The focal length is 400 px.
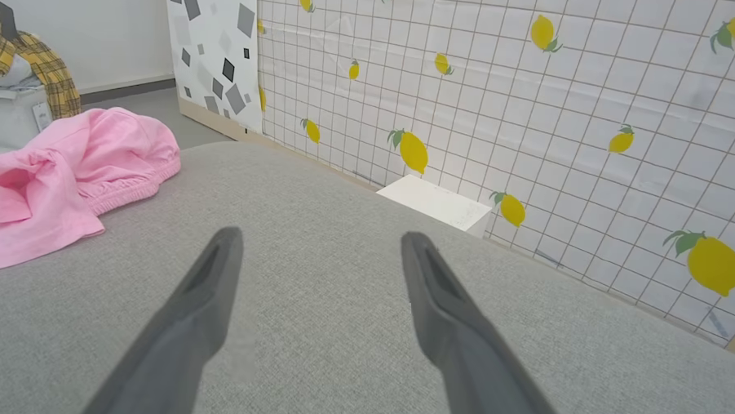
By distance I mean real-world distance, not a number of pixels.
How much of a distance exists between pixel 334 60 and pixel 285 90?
0.701 feet

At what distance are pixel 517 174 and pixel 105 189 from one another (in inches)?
29.41

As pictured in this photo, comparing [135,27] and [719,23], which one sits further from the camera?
[135,27]

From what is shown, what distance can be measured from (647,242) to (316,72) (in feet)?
2.646

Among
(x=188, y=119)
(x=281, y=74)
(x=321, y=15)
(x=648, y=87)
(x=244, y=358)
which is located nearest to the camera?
(x=244, y=358)

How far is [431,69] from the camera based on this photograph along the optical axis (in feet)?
2.904

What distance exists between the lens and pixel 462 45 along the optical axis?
0.830 meters

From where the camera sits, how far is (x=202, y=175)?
468 mm

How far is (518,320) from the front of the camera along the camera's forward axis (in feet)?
1.058

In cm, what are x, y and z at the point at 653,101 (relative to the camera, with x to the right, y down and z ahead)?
(44.6, -16.6, 69.2)

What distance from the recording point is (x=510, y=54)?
2.582 ft

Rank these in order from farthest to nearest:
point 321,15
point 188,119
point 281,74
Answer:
1. point 188,119
2. point 281,74
3. point 321,15

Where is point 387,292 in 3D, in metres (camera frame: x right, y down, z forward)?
(0.016, 0.068, 0.325)

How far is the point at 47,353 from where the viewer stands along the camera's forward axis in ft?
0.783

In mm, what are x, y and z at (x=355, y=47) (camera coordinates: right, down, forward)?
(-29, -384, 976)

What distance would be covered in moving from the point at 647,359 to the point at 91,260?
437 millimetres

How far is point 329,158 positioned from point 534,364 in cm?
92.9

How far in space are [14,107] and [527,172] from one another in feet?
4.487

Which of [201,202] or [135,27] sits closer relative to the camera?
[201,202]

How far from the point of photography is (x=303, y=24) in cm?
103.8

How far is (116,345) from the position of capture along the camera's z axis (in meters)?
0.250

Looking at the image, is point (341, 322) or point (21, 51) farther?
point (21, 51)

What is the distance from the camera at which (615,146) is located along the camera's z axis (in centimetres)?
74.5
